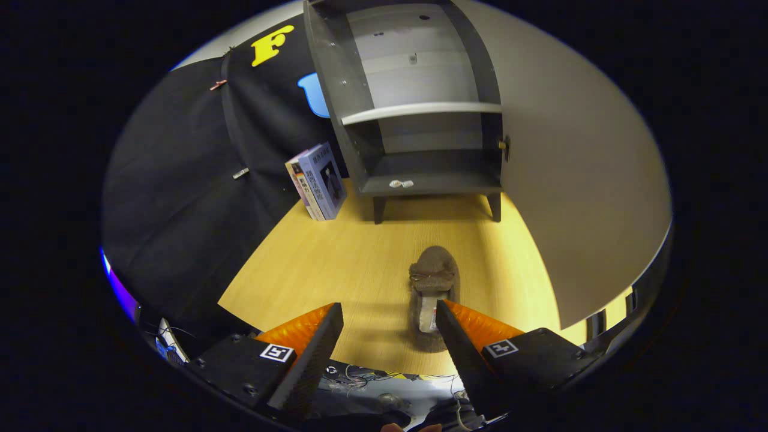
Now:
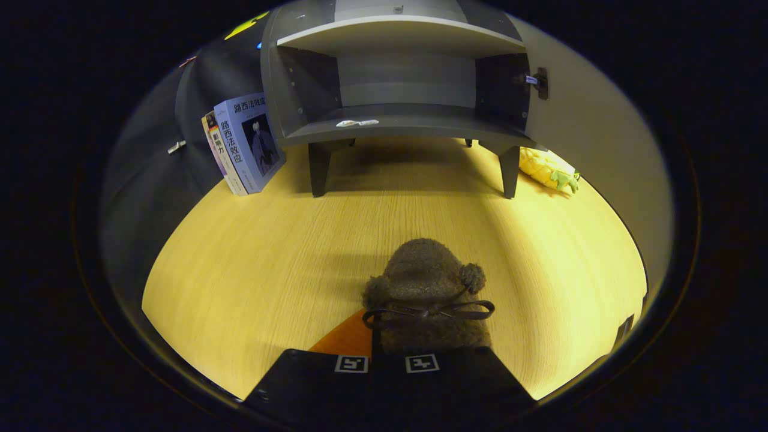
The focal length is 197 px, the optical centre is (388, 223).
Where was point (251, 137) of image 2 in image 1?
[326, 181]
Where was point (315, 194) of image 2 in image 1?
[376, 222]
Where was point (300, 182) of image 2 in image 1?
[363, 213]
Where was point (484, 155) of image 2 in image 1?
hidden
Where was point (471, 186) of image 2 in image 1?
[473, 214]
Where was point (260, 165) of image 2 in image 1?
[333, 200]
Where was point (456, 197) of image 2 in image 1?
[462, 223]
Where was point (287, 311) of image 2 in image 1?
[366, 285]
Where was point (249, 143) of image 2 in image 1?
[325, 185]
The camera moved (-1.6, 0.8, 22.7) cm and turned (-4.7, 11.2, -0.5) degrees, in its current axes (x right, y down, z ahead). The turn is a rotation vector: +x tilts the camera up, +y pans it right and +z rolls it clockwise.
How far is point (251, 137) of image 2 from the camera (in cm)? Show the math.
In image 1: (326, 181)
Lens distortion: too large to triangulate
Depth by eye ≈ 31.4 cm
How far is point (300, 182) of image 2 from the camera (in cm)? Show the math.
In image 1: (363, 213)
Lens distortion: too large to triangulate
Depth by eye ≈ 38.2 cm
